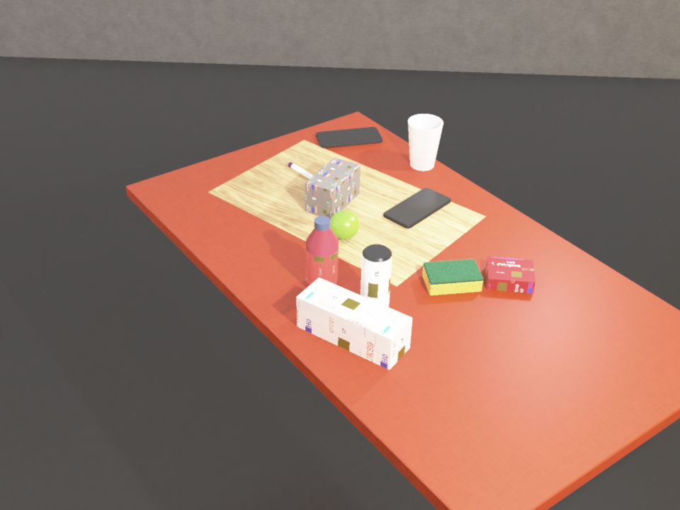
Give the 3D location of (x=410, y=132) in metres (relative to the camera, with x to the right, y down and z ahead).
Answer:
(0.161, -0.279, 1.984)

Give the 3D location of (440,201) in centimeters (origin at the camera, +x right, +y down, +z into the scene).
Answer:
(22.0, -11.7, 190.5)

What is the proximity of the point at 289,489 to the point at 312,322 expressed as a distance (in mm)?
1020

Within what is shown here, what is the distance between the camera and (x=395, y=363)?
149.6cm

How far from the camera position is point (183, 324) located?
296.2 centimetres

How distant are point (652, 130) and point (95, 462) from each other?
3.02 meters

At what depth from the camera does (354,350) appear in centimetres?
151.0

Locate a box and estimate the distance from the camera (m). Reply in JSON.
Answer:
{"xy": [332, 188], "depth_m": 1.818}

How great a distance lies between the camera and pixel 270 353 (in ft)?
9.36

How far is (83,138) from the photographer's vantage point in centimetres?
401.7

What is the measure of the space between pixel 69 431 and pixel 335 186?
1.27 meters

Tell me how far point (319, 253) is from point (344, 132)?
64.7 centimetres

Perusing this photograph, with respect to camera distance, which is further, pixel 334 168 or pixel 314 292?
pixel 334 168

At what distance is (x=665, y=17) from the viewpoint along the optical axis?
14.651ft

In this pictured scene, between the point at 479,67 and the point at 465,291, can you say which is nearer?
the point at 465,291

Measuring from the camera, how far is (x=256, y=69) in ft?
15.34

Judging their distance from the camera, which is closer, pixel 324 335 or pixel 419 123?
pixel 324 335

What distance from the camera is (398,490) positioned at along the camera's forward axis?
94.81 inches
